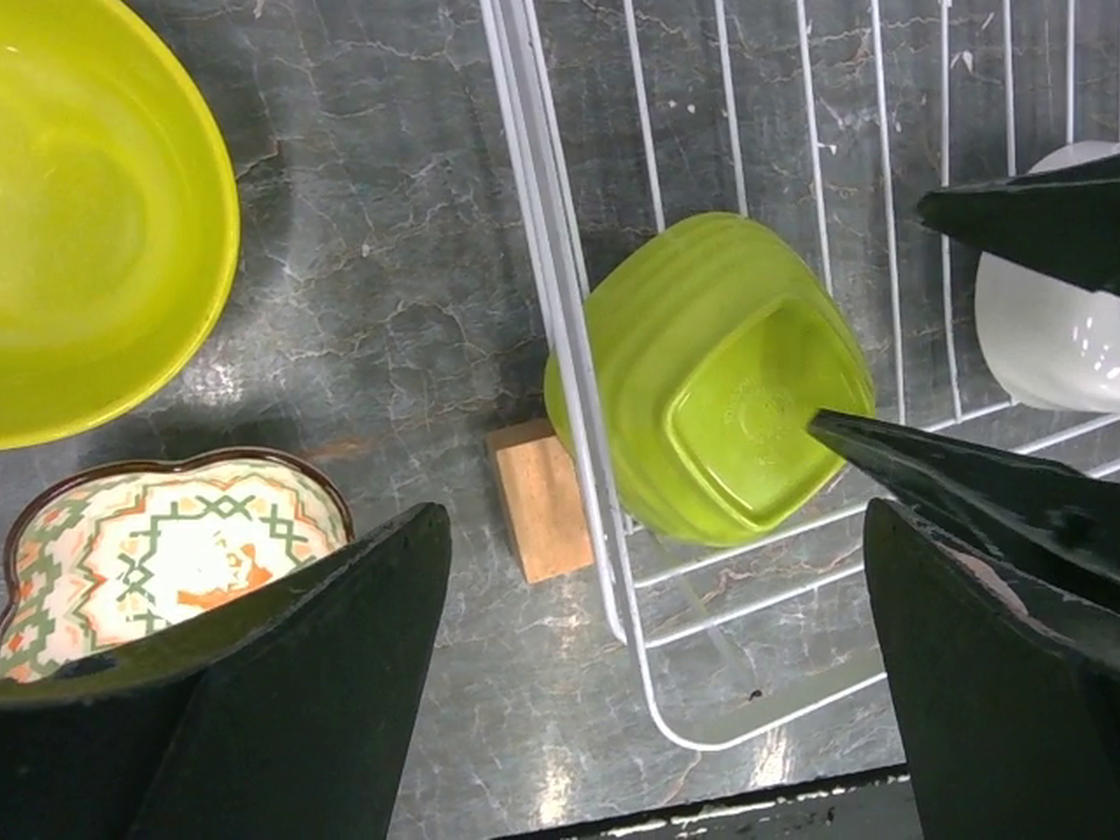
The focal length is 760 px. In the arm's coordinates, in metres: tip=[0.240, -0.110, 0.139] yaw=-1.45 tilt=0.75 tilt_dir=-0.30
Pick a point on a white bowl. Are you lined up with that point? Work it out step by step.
White bowl: at (1070, 340)
Going straight down, the gripper lands at: (584, 457)
Error right in the image ~ 0.189 m
Error up in the image ~ 0.020 m
Image right, in the arm's axes = (cos(yaw), sin(yaw)) = (cos(-1.45), sin(-1.45)) = (0.121, -0.993)
Image up, in the arm's axes = (-sin(yaw), cos(yaw)) = (0.993, 0.121)
Move = error right * image right + error up * image up = 0.189 * (0.121, -0.993) + 0.020 * (0.993, 0.121) = (0.043, -0.185) m
Target = tip + move = (0.240, -0.110) + (0.043, -0.185) = (0.283, -0.295) m
Length of the move = sqrt(0.043**2 + (-0.185)**2) = 0.190 m
Lined up (within 0.02 m)? 0.190 >= 0.02, so no
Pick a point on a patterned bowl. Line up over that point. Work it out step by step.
Patterned bowl: at (147, 538)
Going straight down, the gripper lands at: (584, 457)
Error right in the image ~ -0.117 m
Error up in the image ~ -0.030 m
Image right, in the arm's axes = (cos(yaw), sin(yaw)) = (cos(-1.45), sin(-1.45)) = (0.121, -0.993)
Image up, in the arm's axes = (-sin(yaw), cos(yaw)) = (0.993, 0.121)
Move = error right * image right + error up * image up = -0.117 * (0.121, -0.993) + (-0.030) * (0.993, 0.121) = (-0.044, 0.113) m
Target = tip + move = (0.240, -0.110) + (-0.044, 0.113) = (0.196, 0.003) m
Length of the move = sqrt((-0.044)**2 + 0.113**2) = 0.121 m
Lined up before moving (within 0.02 m)? 0.121 >= 0.02, so no
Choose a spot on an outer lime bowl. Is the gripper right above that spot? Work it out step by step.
Outer lime bowl: at (725, 354)
Going straight down, the gripper lands at: (584, 457)
Error right in the image ~ 0.043 m
Error up in the image ~ 0.024 m
Image right, in the arm's axes = (cos(yaw), sin(yaw)) = (cos(-1.45), sin(-1.45)) = (0.121, -0.993)
Image up, in the arm's axes = (-sin(yaw), cos(yaw)) = (0.993, 0.121)
Move = error right * image right + error up * image up = 0.043 * (0.121, -0.993) + 0.024 * (0.993, 0.121) = (0.029, -0.040) m
Target = tip + move = (0.240, -0.110) + (0.029, -0.040) = (0.269, -0.150) m
Length of the move = sqrt(0.029**2 + (-0.040)**2) = 0.049 m
Lined up (within 0.02 m)? 0.049 >= 0.02, so no
